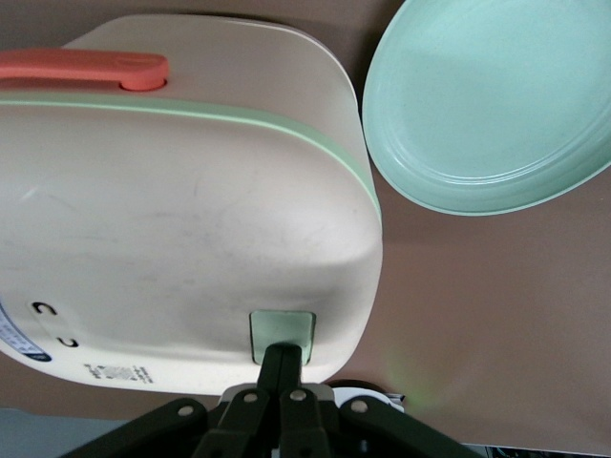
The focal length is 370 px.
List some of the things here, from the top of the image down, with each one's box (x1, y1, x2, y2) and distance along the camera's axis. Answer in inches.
mint green plate: [363, 0, 611, 216], 10.5 in
white plastic lunch box: [0, 15, 382, 394], 4.5 in

